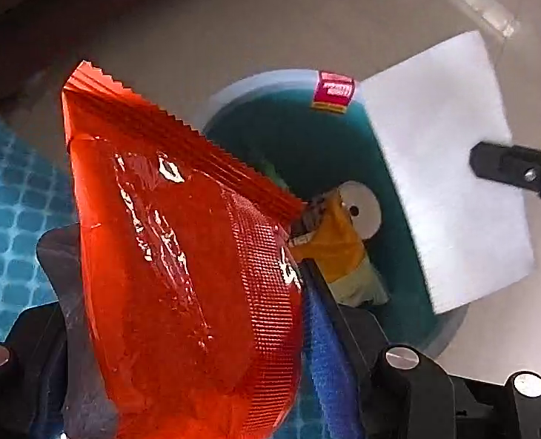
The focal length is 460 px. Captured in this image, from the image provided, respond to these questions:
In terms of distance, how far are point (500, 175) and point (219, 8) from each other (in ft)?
2.692

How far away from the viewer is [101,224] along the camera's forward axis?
0.082m

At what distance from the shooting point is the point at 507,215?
0.708 ft

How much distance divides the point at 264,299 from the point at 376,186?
305 mm

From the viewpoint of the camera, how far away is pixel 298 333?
112 mm

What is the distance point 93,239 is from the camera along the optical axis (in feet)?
0.266

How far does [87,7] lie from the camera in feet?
1.831

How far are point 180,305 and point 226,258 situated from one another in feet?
0.055

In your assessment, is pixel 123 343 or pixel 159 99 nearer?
pixel 123 343

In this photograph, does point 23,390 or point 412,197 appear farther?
point 412,197

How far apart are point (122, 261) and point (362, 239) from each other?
315mm

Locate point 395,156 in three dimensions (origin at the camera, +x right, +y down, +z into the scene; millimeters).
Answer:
(67, -32, 237)

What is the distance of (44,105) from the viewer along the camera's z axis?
0.676m

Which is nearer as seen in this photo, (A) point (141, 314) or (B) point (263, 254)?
(A) point (141, 314)

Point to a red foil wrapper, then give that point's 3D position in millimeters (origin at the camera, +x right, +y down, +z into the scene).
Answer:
[177,270], at (-19, 11, 92)

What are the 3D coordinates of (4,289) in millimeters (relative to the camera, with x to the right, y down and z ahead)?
(-102, 31, 156)

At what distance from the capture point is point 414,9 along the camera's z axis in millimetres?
1105

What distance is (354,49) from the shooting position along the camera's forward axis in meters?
0.958
